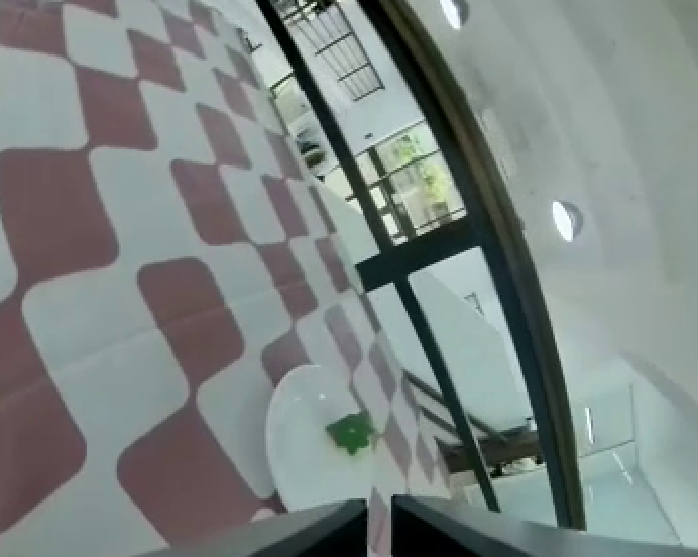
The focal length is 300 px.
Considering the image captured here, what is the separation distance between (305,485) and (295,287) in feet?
0.68

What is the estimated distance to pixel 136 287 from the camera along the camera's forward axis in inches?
6.82

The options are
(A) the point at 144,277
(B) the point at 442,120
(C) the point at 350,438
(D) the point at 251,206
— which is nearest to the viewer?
(A) the point at 144,277

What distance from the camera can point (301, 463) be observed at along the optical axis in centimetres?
21.8

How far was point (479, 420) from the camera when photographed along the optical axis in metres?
2.28

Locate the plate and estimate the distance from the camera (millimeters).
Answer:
(307, 461), 225 millimeters

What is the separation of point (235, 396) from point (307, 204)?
34.2 cm

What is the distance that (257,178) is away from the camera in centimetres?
37.5

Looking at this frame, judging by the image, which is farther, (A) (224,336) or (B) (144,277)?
(A) (224,336)

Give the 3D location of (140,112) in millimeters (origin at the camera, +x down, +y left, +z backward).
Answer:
(-156, 181, -240)

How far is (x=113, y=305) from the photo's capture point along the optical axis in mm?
155

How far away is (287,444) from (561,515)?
36.12 inches

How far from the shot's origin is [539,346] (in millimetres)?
547

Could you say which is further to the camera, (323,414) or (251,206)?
(251,206)

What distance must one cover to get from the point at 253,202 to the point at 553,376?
0.65 metres

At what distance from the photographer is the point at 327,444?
0.26 meters

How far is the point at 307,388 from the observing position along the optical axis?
0.27 metres

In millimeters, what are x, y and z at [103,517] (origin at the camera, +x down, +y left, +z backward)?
(101, 117, -90)
